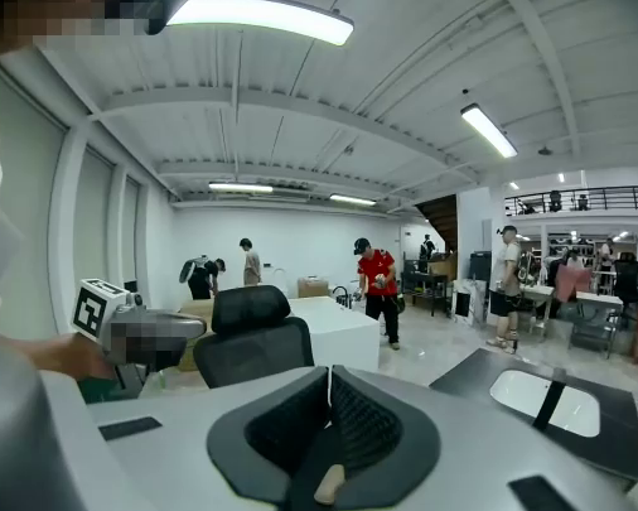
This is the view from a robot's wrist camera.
Q: Tell me how far into the scene the spot at [348, 160] sits, measured from the camera. Report lengths in feet. Return JSON.
A: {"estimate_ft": 10.4}
Q: The spot at [270, 297] and the spot at [462, 211]: which is further from the camera? Return JSON.
A: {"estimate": "spot at [462, 211]"}
Q: Please determine whether the spot at [343, 178] is closer to the camera than the spot at [303, 288]. Return JSON.
A: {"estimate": true}
Q: Give me the depth of the spot at [441, 348]. Report lengths in feet. Return JSON.
A: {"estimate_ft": 6.9}
Q: how far away is the spot at [404, 182] from the camera in this shot
Report lengths in feet. Return JSON.
A: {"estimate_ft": 12.8}
